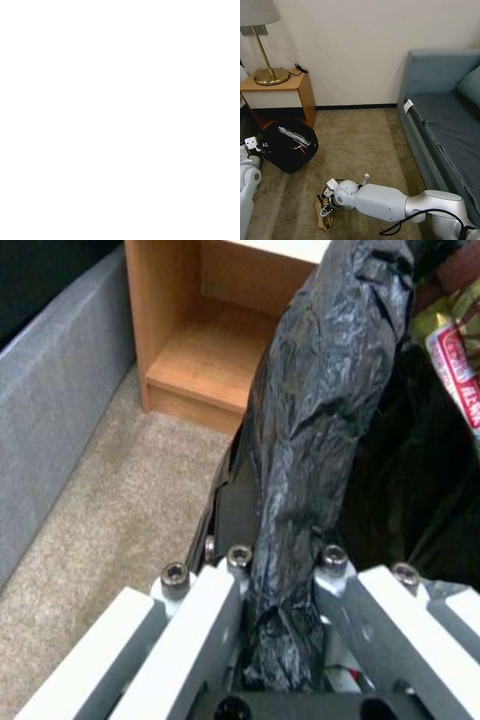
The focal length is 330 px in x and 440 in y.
i need the depth for the black bin liner at <315, 414>
Use inches. Round it. Don't use digits.

Four inches.

From the camera, how far is the red label at <468, 386> in inches? Round it. Don't use digits.

Five inches.

Taking 5 inches as the threshold, is point <471, 623> beyond it from the camera?

No.

how much behind point <467, 296> is point <98, 500>
Use inches. Round it. Don't use digits.

Seventeen inches.

Let me know the depth of point <461, 322>. Use inches. Round it. Don't use digits.

Five inches.

